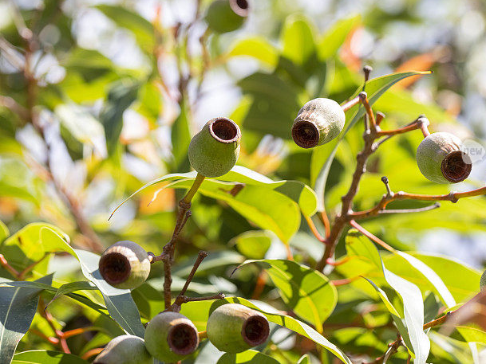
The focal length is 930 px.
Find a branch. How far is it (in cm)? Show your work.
Location: (415, 197)
Edge pixels: (348, 214), (485, 189)
Size in the image = sqrt((485 - 348)^2 + (214 - 189)^2) = 139 px
Actual size: about 6.7 cm
Depth = focal length * actual size / size in the image = 930 * 6.7 / 139 = 44.8 cm
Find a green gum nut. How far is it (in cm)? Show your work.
Location: (236, 328)
Edge pixels: (206, 326), (270, 329)
Size in the image = sqrt((270 - 206)^2 + (329 - 326)^2) = 64 px
Actual size: about 2.7 cm
Depth = focal length * actual size / size in the image = 930 * 2.7 / 64 = 39.2 cm
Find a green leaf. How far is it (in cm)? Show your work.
Location: (252, 197)
Edge pixels: (147, 183), (314, 210)
Size in the image = sqrt((314 - 147)^2 + (210 - 183)^2) = 169 px
Actual size: about 9.0 cm
Depth = focal length * actual size / size in the image = 930 * 9.0 / 169 = 49.5 cm
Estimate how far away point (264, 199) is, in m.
0.49
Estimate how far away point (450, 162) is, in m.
0.41
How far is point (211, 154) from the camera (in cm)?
39.3
